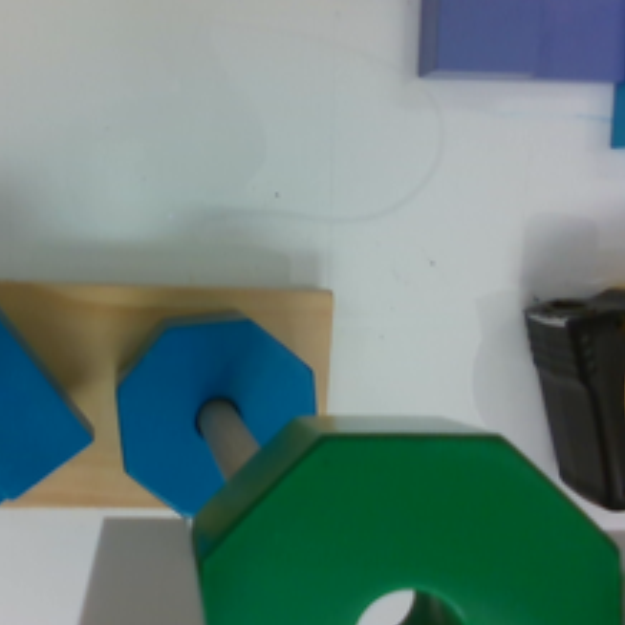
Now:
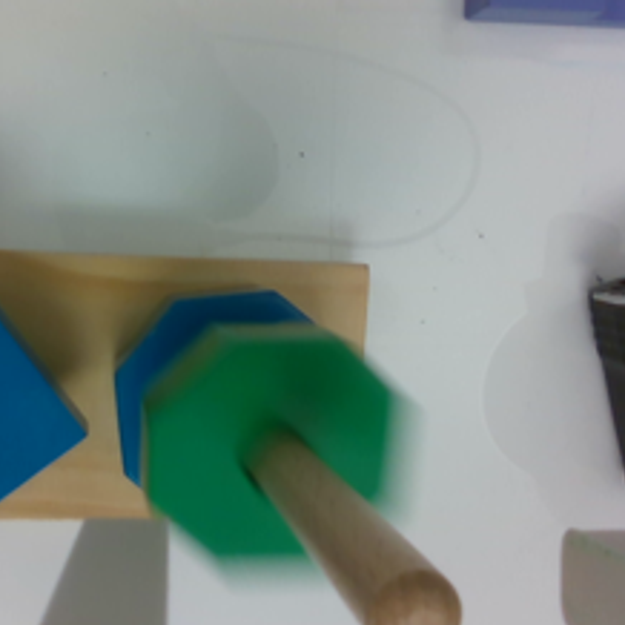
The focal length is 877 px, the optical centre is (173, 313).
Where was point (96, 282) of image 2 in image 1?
[100, 308]
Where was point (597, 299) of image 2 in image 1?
[531, 318]
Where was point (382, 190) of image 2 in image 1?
[347, 225]
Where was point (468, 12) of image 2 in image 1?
[421, 71]
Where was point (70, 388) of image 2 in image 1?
[78, 399]
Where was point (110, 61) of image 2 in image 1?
[111, 117]
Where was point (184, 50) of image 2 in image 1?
[175, 106]
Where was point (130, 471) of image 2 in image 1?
[129, 467]
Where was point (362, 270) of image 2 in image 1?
[327, 296]
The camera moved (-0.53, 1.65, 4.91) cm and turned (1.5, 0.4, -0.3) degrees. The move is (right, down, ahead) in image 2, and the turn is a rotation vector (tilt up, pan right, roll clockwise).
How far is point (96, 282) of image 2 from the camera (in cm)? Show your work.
Match in image 1: (100, 308)
Lens distortion: small
Corrected for the turn = (100, 308) rotated by (-1.5, -0.4, 0.3) degrees = (94, 331)
Disparity in y = 331 - 282 = 49 px
Pixels from centre = 331 - 313 = 18 px
Depth = (focal length * move down - pixels from centre * move ahead) / disparity = (877 * 1.65 - 18 * 4.91) / 49 = (1447.05 - 88.38) / 49 = 1358.67 / 49 = 27.7 cm
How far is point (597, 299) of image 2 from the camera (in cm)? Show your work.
Match in image 1: (531, 318)
Lens distortion: small
Corrected for the turn = (531, 318) rotated by (-1.5, -0.4, 0.3) degrees = (524, 343)
Disparity in x = 524 - 597 = -73 px
Pixels from centre = 524 - 173 = 351 px
Depth = (focal length * move right - pixels from centre * move ahead) / disparity = (877 * (-0.53) - 351 * 4.91) / (-73) = (-464.81 - 1723.41) / (-73) = -2188.22 / (-73) = 30.0 cm
